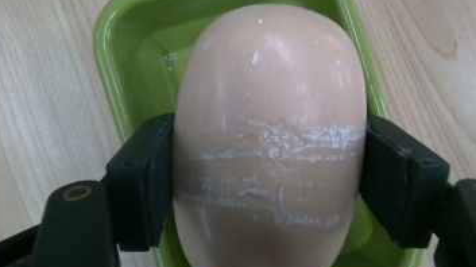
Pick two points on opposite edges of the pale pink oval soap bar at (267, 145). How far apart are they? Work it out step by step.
True size ≈ 5.5 cm
Opposite edges: (174, 140), (362, 152)
Size in the image = √((362 − 174)² + (152 − 140)²) = 188 px
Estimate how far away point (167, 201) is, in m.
0.085
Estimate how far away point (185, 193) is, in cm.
8.6
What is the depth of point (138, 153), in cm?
7.1
